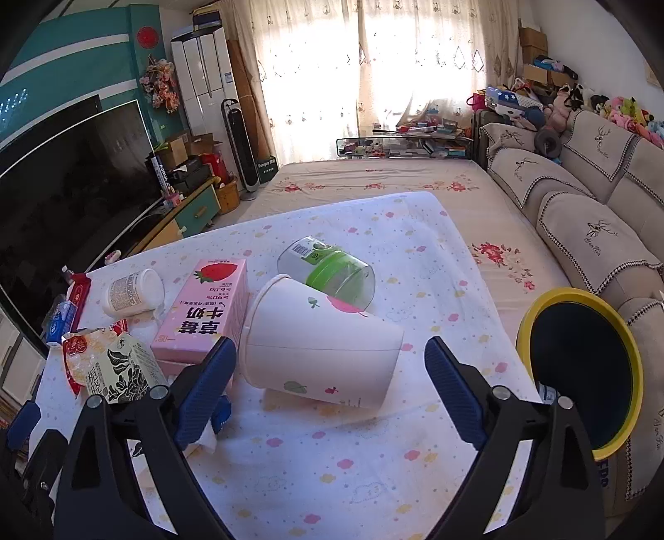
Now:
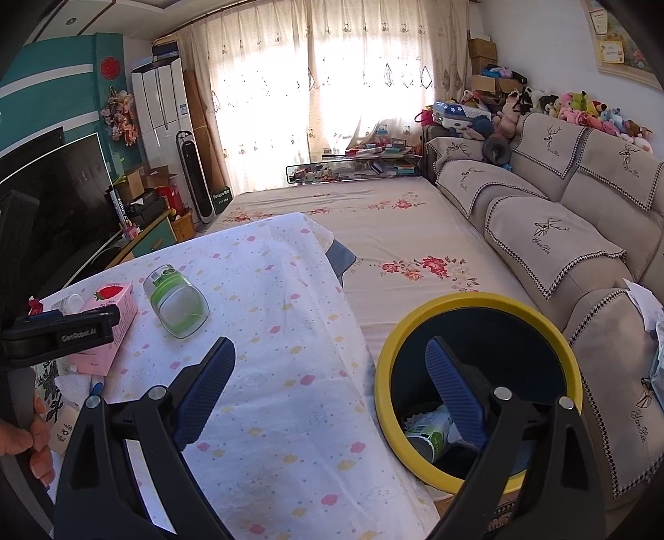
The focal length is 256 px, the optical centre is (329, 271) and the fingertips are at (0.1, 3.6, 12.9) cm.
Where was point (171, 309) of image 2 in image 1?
[346, 292]
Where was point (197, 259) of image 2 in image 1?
[328, 232]
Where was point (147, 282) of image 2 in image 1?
[288, 258]
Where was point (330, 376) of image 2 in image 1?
[519, 364]
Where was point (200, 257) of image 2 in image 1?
[331, 230]
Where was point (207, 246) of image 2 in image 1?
[338, 218]
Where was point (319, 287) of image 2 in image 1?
[468, 273]
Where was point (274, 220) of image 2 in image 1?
[410, 197]
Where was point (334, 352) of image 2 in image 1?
[511, 339]
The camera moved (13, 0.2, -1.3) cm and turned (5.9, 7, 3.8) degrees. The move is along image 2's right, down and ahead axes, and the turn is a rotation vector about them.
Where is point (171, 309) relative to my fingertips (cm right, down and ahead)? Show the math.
Same point in image 1: (346, 292)
Lens distortion: too large to triangulate
Depth by eye ≈ 19.4 cm
Right of the camera ≈ -14.1 cm
Down from the camera ≈ 3.3 cm
Offset = (right, down, depth) - fingertips = (-14.1, 3.3, 19.4) - (0.1, 3.6, 12.9) = (-14.2, -0.3, 6.5) cm
Between the fingers? no
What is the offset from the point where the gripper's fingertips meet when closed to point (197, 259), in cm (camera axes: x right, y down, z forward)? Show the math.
Same point in image 1: (328, 232)
Lens distortion: too large to triangulate
Depth by eye ≈ 29.4 cm
Right of the camera ≈ -16.8 cm
Down from the camera ≈ -1.5 cm
Offset = (right, down, depth) - fingertips = (-16.8, -1.5, 29.4) - (0.1, 3.6, 12.9) = (-16.9, -5.1, 16.5) cm
Between the fingers? no
